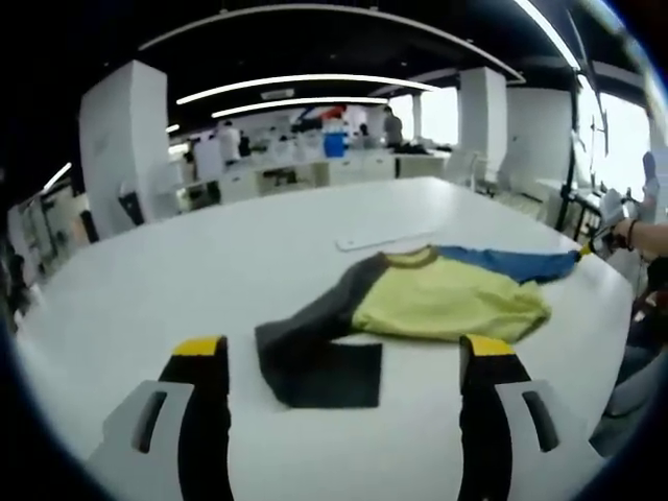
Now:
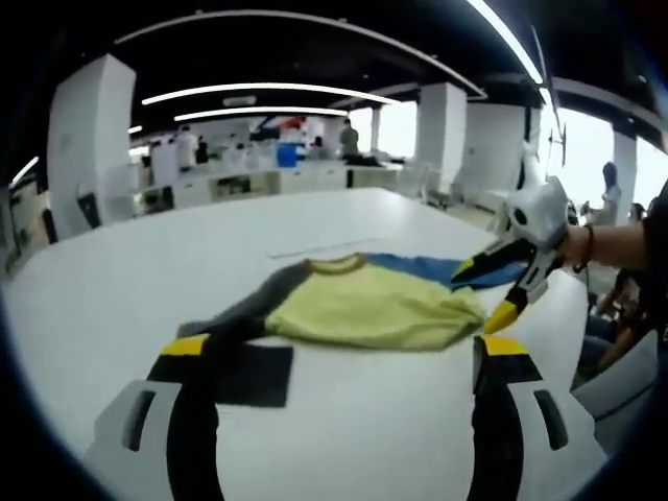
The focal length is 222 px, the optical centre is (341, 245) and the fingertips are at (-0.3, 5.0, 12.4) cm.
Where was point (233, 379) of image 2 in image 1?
[324, 380]
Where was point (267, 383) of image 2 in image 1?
[360, 383]
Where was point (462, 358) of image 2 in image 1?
[532, 351]
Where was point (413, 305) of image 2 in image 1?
[488, 298]
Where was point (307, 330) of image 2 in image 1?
[395, 326]
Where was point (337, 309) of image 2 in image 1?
[421, 304]
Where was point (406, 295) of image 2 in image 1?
[481, 289]
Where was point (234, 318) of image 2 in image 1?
[318, 316]
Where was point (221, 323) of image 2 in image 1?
[307, 323]
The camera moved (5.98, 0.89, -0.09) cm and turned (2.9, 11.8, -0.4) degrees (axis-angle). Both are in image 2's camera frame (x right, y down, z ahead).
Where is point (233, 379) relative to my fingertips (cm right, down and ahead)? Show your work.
Match in image 1: (324, 380)
Lens distortion: too large to triangulate
Estimated depth ≈ 20.0 cm
Right of the camera ≈ -12.6 cm
Down from the camera ≈ 15.6 cm
From the fingertips = (right, down, depth) - fingertips = (-12.6, 15.6, 20.0) - (-0.3, 5.0, 12.4) = (-12.3, 10.6, 7.6) cm
Between the fingers? no
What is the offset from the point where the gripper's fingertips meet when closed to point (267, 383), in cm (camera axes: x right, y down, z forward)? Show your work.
Match in image 1: (360, 383)
Lens distortion: too large to triangulate
Estimated depth ≈ 20.6 cm
Right of the camera ≈ -8.4 cm
Down from the camera ≈ 15.7 cm
From the fingertips = (right, down, depth) - fingertips = (-8.4, 15.7, 20.6) - (-0.3, 5.0, 12.4) = (-8.1, 10.7, 8.2) cm
Between the fingers? no
